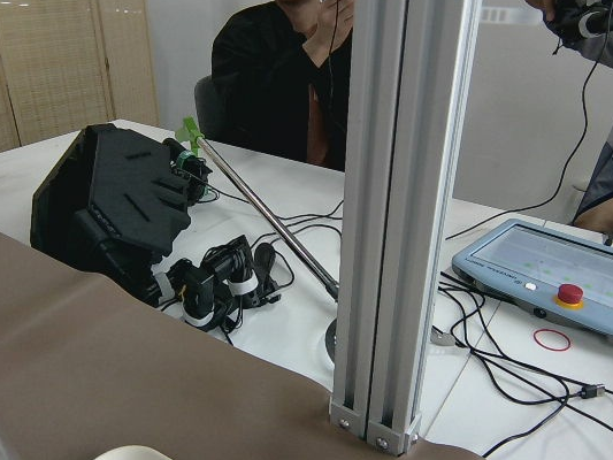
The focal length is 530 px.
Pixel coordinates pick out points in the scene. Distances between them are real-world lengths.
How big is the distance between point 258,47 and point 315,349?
875 millimetres

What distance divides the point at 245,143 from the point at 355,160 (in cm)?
106.9

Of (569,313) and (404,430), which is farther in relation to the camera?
(569,313)

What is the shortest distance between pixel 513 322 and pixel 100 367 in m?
0.524

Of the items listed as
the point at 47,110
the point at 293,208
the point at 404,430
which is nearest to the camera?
the point at 404,430

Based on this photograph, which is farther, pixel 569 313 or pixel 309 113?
pixel 309 113

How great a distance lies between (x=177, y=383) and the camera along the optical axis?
0.468m

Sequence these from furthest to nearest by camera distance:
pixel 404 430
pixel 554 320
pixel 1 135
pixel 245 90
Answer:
pixel 1 135 → pixel 245 90 → pixel 554 320 → pixel 404 430

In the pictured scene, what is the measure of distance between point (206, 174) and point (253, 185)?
14.1cm

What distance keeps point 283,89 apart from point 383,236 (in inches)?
39.50

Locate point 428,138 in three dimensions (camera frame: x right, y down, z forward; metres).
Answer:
(0.069, -0.052, 0.304)

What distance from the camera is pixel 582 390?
607 mm

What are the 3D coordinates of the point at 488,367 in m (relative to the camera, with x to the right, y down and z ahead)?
(0.217, 0.164, 0.646)

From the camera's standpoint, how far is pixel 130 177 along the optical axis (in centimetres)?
77.4

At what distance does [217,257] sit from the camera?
640mm

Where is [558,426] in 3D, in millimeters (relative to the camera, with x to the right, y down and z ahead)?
(264, 206, 569)

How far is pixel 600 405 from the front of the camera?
59.5 cm

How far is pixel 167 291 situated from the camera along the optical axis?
0.740 m

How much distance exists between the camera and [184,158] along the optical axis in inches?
38.74

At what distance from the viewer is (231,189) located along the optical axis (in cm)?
110.4

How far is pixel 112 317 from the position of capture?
1.792 feet

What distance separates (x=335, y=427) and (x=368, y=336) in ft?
0.321

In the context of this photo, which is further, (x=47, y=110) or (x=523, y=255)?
(x=47, y=110)
